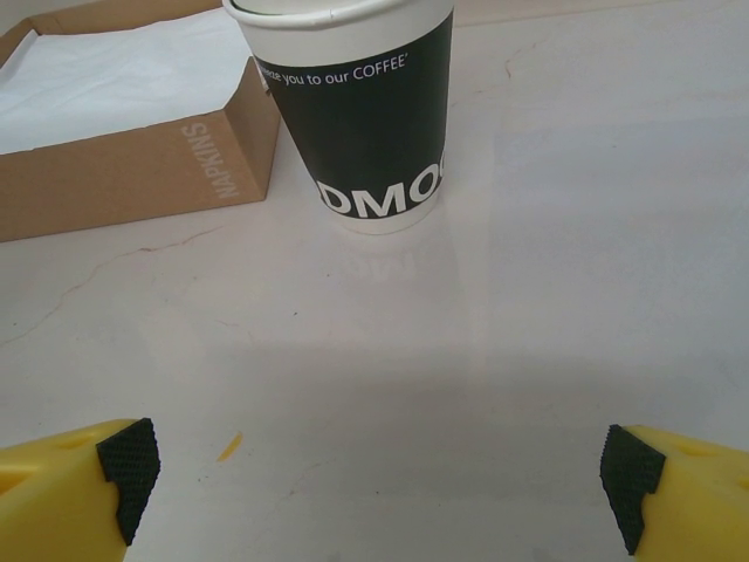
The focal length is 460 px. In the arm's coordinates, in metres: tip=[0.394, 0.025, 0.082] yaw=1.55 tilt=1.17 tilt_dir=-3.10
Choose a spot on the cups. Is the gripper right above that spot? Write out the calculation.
Cups: at (363, 117)
Going straight down, the gripper lands at: (410, 525)
Error right in the picture ≈ -0.006 m
Error up in the picture ≈ 0.124 m
Picture right, in the arm's axes = (cos(yaw), sin(yaw)) = (cos(1.55), sin(1.55)) = (0.021, 1.000)
Picture up, in the arm's axes = (-sin(yaw), cos(yaw)) = (-1.000, 0.021)
Move = error right × picture right + error up × picture up = -0.006 × (0.021, 1.000) + 0.124 × (-1.000, 0.021) = (-0.124, -0.003) m
Target = tip + move = (0.394, 0.025) + (-0.124, -0.003) = (0.270, 0.022) m
Length of the move = √((-0.124)² + (-0.003)²) = 0.124 m
Lined up (within 0.02 m)? 0.124 ≥ 0.02, so no
